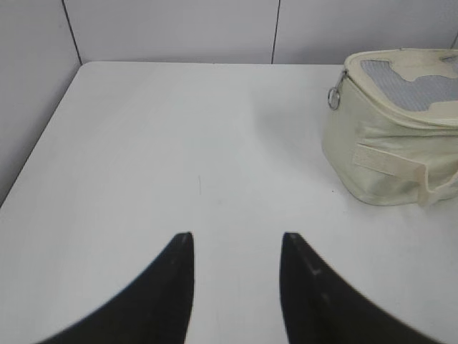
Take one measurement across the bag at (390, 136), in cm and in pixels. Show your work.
True size ≈ 20.1 cm
Opposite edges: (390, 50), (390, 205)
Size in pixels = 205 − 50 = 155 px
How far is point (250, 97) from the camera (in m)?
0.649
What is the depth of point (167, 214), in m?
0.449
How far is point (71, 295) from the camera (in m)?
0.371
